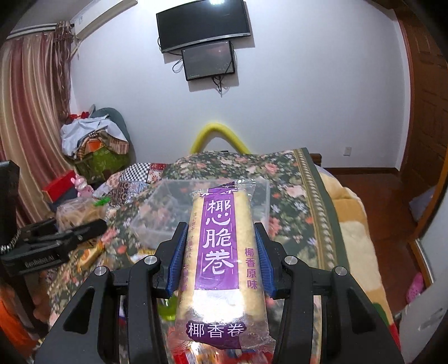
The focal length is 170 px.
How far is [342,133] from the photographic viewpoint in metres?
1.238

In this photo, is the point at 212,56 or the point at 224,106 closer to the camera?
the point at 212,56

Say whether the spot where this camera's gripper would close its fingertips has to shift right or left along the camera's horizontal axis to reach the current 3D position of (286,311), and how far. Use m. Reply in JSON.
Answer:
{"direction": "right", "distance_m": 0.024}

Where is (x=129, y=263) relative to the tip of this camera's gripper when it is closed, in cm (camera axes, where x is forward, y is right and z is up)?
(18.5, -19.7, -13.2)

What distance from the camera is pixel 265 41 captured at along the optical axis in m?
0.954

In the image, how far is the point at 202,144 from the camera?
1.522 meters

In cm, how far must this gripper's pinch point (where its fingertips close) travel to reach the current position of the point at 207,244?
3.7

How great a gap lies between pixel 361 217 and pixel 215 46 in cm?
135.8

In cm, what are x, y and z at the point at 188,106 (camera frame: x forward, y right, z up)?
(135.8, -25.8, 68.3)

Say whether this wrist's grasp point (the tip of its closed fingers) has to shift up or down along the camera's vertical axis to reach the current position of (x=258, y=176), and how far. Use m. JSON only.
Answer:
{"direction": "up", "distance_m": 0.065}

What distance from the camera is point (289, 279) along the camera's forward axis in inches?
2.57

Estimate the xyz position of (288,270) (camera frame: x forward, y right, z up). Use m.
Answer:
(0.069, 0.032, -0.040)

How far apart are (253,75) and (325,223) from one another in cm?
126.3

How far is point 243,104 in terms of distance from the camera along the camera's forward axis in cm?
128.9

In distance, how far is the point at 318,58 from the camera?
3.064 feet

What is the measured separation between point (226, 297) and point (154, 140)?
1714mm

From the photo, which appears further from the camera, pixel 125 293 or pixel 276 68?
pixel 276 68

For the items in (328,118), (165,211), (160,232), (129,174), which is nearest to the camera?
(160,232)

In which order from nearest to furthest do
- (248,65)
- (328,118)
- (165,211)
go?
(165,211), (248,65), (328,118)

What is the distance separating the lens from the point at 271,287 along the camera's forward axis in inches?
2.54

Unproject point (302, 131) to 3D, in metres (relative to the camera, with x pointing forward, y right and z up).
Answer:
(1.322, 0.716, 0.471)

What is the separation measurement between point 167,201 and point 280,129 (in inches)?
49.22

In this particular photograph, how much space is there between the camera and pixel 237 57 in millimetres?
1074

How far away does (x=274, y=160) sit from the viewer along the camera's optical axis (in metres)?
0.593

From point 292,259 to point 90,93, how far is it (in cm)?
224.2

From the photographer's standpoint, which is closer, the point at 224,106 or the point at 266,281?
the point at 266,281

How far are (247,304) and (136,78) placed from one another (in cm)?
177.1
